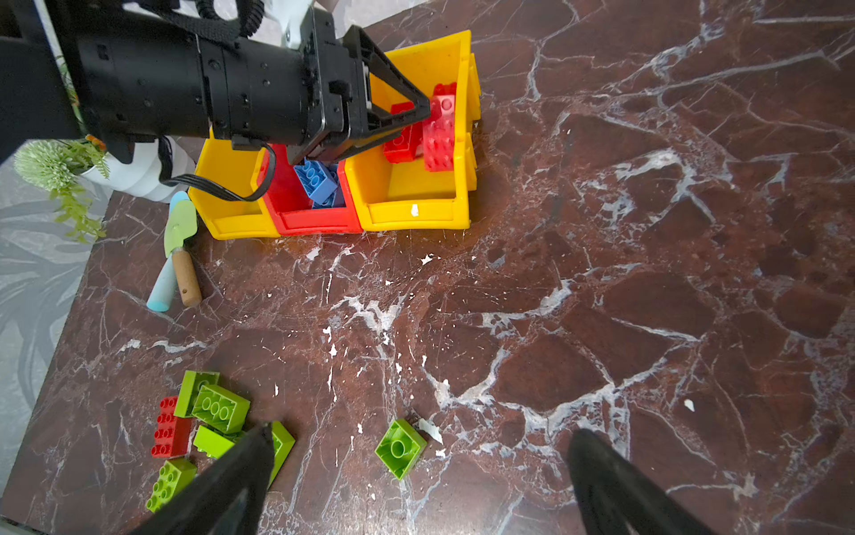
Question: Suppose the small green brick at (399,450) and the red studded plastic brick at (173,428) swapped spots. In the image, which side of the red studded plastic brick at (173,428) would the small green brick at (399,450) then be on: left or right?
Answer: left

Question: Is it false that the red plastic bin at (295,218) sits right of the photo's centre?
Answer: yes

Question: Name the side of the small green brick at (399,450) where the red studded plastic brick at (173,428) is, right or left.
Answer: left

